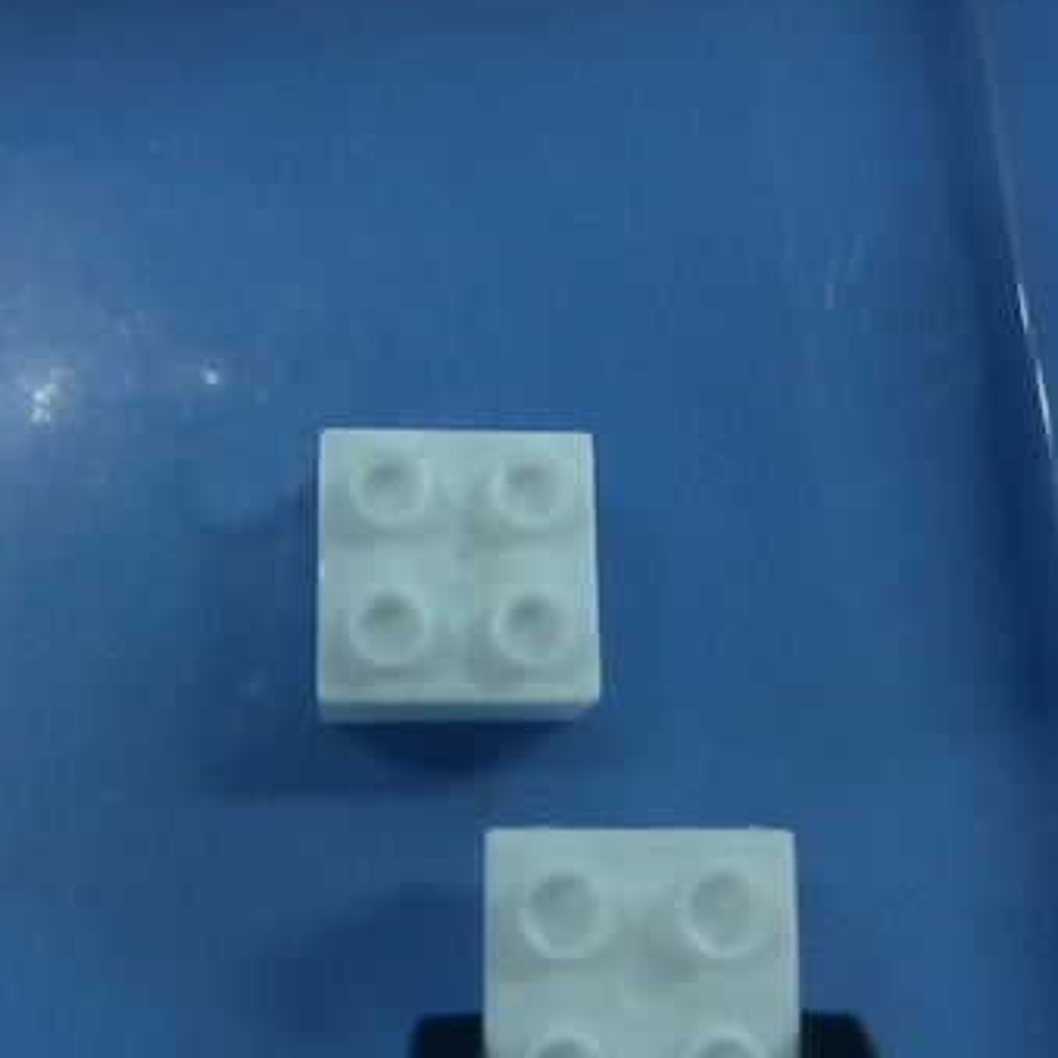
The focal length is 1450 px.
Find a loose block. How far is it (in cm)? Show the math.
Position in the image: (454, 578)
Endpoints: (319, 575), (597, 575)
Apparent size = 597 - 319 = 278 px
Physical size ≈ 3.1 cm
Depth = focal length × physical size / apparent size = 1450 × 3.1 / 278 = 16.2 cm
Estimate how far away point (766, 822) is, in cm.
18.1
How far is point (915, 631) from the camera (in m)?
0.19
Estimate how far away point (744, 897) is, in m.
0.15
